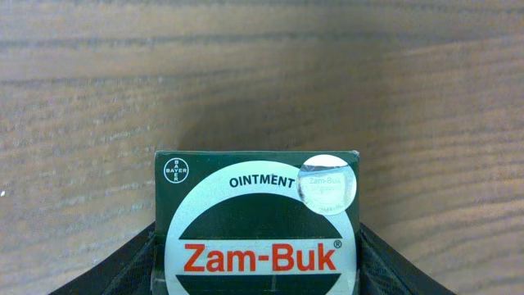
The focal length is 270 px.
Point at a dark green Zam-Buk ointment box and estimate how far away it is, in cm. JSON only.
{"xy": [257, 229], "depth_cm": 7.5}
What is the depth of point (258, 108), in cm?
10.6
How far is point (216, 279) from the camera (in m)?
0.074
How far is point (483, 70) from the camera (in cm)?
10.9
